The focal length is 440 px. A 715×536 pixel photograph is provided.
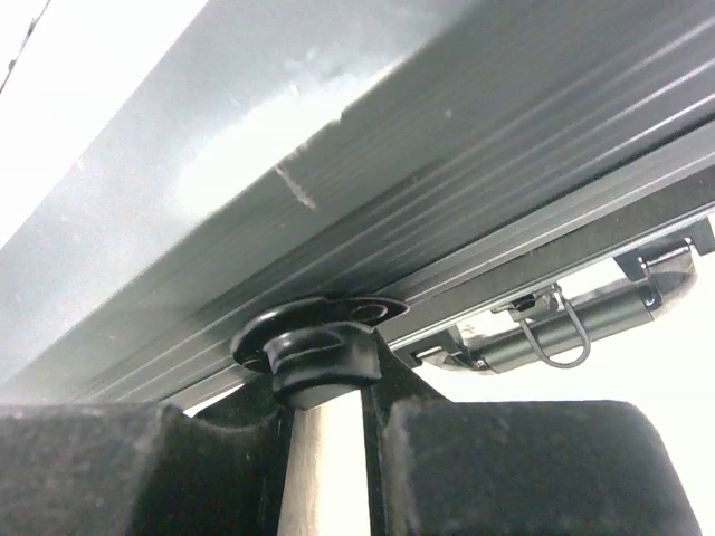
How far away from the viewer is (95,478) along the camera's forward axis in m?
0.031

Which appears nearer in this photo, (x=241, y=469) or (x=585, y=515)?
(x=585, y=515)

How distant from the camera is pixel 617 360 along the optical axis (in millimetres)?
254

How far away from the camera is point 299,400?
87 millimetres

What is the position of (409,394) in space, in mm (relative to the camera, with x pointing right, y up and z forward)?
(9, -23, 82)

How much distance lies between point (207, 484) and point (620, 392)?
27.7 cm

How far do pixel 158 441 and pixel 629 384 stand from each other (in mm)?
285

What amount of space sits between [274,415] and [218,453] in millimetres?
26

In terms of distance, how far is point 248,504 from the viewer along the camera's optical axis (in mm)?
58

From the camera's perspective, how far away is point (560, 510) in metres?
0.029

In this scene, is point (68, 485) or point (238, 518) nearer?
point (68, 485)

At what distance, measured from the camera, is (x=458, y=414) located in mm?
33

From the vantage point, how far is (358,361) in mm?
94

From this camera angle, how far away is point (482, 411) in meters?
0.033

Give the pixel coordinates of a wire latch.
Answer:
(555, 326)

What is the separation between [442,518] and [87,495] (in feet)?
0.080

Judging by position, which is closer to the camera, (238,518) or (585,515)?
(585,515)

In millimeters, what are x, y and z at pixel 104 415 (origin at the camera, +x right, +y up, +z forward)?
(-20, -11, 34)
